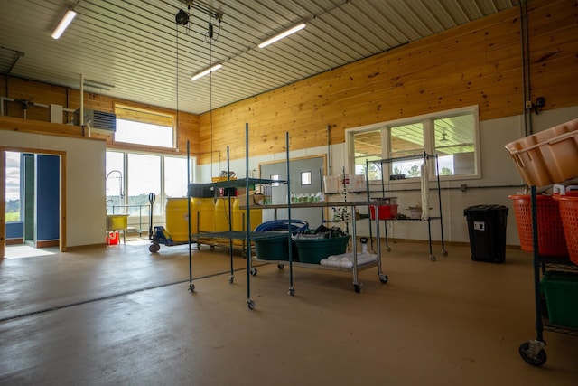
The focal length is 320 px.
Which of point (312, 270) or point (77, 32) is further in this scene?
point (77, 32)

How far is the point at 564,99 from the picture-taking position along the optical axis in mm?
4906

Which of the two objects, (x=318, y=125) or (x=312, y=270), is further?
(x=318, y=125)

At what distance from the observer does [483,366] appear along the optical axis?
1691mm

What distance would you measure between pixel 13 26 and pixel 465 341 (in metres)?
8.08

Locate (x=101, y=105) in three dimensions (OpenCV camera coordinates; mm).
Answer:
(-5333, -2493, 9188)

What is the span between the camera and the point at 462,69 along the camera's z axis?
231 inches

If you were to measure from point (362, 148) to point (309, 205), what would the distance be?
14.8ft

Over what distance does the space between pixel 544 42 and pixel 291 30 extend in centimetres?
413

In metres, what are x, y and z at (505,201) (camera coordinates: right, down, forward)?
(3.61, 0.14, 5.38)

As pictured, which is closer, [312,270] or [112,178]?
[312,270]

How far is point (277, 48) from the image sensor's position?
22.7ft

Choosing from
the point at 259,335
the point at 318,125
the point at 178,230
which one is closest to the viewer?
the point at 259,335

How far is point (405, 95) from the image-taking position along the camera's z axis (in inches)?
257

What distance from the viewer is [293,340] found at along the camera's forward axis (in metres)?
2.06

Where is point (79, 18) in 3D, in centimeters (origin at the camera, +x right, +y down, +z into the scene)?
(-363, -302, 560)

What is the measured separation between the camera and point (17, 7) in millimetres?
5238

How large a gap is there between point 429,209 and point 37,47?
825 centimetres

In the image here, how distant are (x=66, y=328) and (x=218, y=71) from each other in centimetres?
696

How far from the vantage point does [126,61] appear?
7.27 meters

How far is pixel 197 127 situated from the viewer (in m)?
11.5

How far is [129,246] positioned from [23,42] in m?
4.55

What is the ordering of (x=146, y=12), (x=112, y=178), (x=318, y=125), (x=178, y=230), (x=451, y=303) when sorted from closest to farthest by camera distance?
(x=451, y=303), (x=146, y=12), (x=178, y=230), (x=318, y=125), (x=112, y=178)
